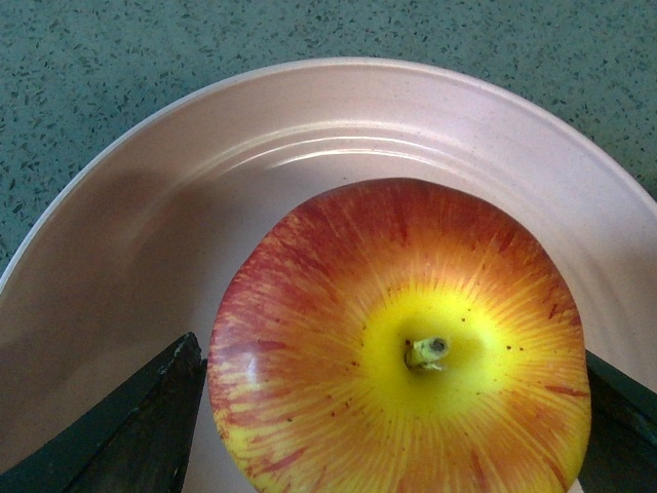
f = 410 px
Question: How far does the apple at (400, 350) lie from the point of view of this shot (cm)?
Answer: 7 centimeters

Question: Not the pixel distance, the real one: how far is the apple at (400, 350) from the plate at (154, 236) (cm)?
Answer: 9 centimeters

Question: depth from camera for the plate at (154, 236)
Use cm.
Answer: 12 centimeters

